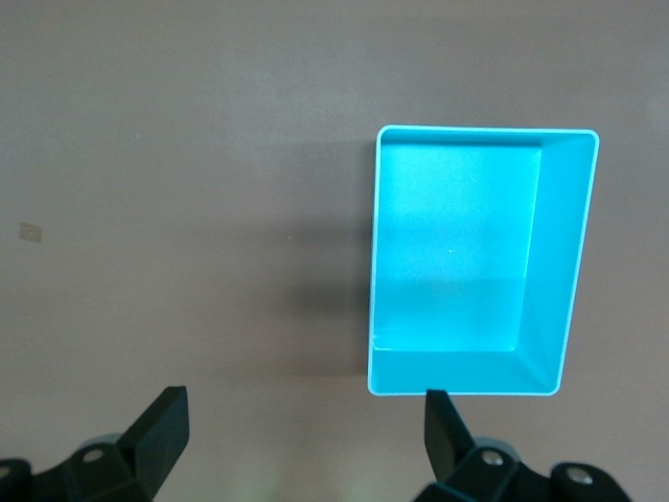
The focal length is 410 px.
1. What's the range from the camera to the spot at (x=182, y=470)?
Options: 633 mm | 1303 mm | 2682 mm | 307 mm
633 mm
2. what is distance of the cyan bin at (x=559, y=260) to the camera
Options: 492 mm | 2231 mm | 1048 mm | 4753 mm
492 mm
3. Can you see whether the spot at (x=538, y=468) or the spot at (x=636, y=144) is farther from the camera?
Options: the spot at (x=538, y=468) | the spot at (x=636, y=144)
the spot at (x=538, y=468)
